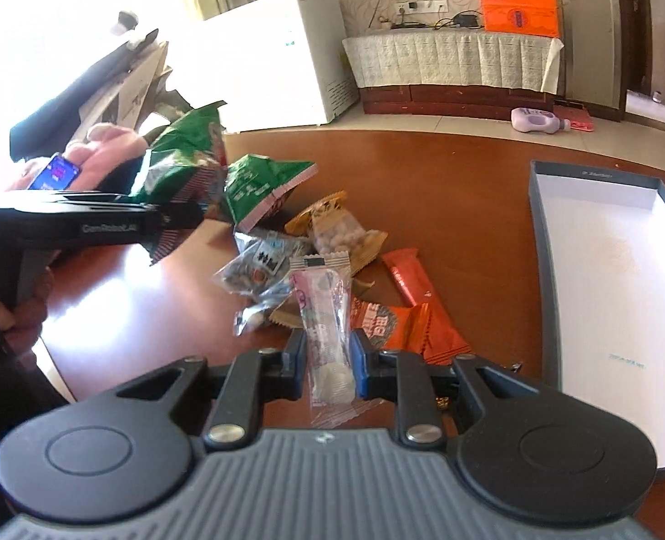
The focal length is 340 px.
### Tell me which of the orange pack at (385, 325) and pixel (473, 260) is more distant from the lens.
Pixel (473, 260)

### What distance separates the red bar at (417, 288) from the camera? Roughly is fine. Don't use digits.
Twenty-five centimetres

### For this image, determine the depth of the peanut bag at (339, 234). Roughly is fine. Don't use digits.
Twenty-nine centimetres

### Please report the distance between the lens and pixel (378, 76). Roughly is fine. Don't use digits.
One hundred seventy-seven centimetres

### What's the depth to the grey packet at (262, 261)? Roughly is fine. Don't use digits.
Twenty-nine centimetres

